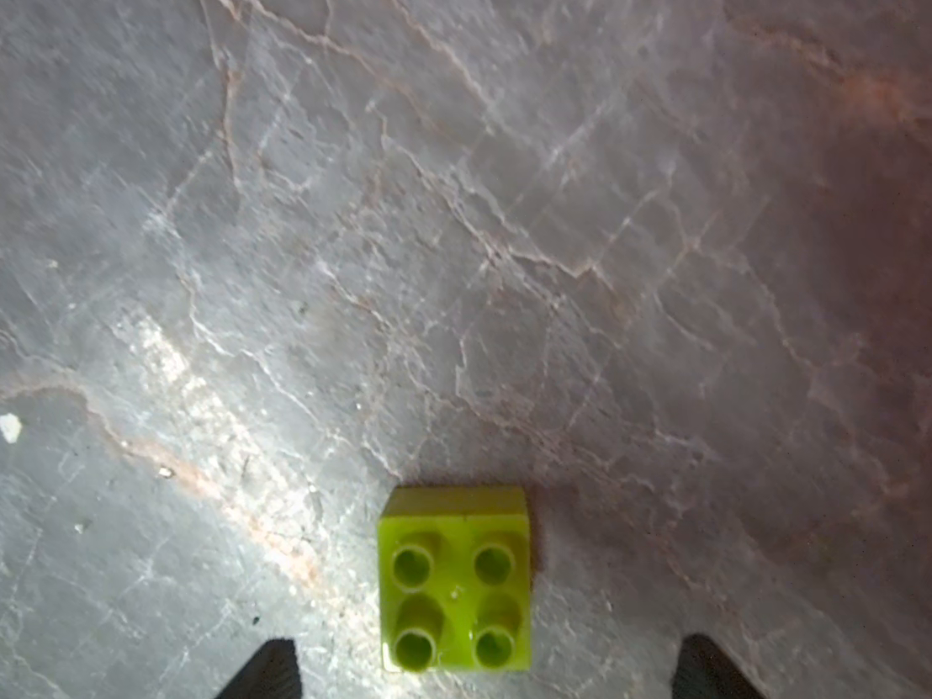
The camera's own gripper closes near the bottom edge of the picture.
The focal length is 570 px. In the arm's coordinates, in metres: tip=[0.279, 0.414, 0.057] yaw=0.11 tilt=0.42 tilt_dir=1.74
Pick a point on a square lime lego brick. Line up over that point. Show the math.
Square lime lego brick: pixel (452, 536)
Going straight down, the gripper lands at: (487, 618)
Offset right in the picture ≈ -0.007 m
Offset up in the picture ≈ 0.015 m
Picture right, in the arm's axes = (cos(yaw), sin(yaw)) = (cos(0.11), sin(0.11)) = (0.994, 0.110)
Picture up, in the arm's axes = (-sin(yaw), cos(yaw)) = (-0.110, 0.994)
Move = offset right × picture right + offset up × picture up = -0.007 × (0.994, 0.110) + 0.015 × (-0.110, 0.994) = (-0.009, 0.014) m
Goal = tip + move = (0.279, 0.414) + (-0.009, 0.014) = (0.270, 0.428) m
Distance to move = √((-0.009)² + 0.014²) = 0.017 m
Lined up already (within 0.02 m)? 0.017 < 0.02, so yes
